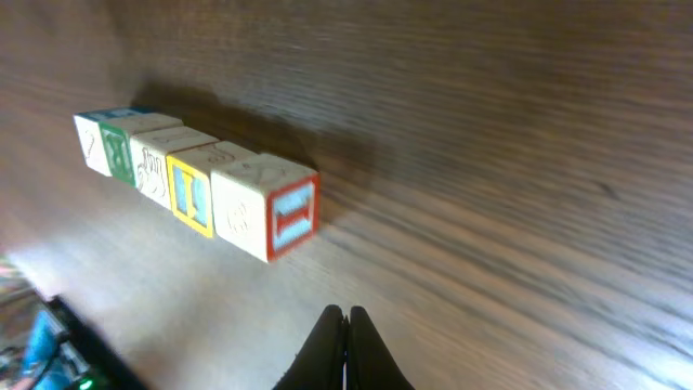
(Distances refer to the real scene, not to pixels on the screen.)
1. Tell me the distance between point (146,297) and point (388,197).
I'd say 10.9 inches.
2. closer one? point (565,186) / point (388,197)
Point (565,186).
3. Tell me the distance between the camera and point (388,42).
It's roughly 4.3 inches from the lens.
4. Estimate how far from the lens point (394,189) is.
That's 4.9 inches.
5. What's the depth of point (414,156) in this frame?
Roughly 4.5 inches from the viewpoint.
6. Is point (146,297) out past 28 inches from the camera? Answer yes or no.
no
